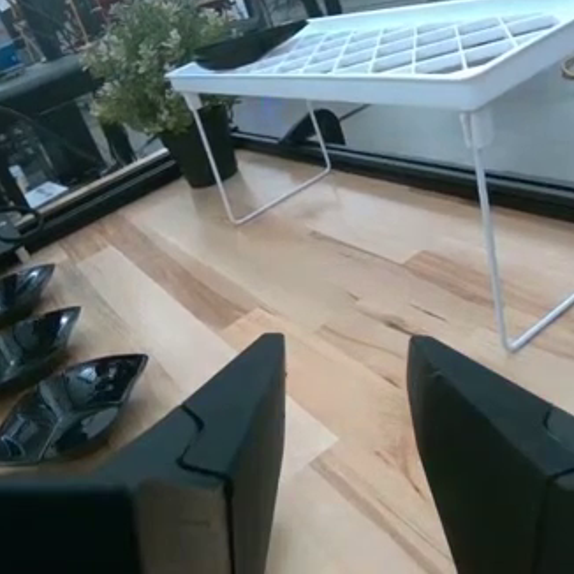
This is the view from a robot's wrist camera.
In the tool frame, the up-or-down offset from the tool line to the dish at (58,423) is 0.159 m down.
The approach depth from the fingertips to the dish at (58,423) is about 0.192 m.
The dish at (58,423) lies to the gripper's left.
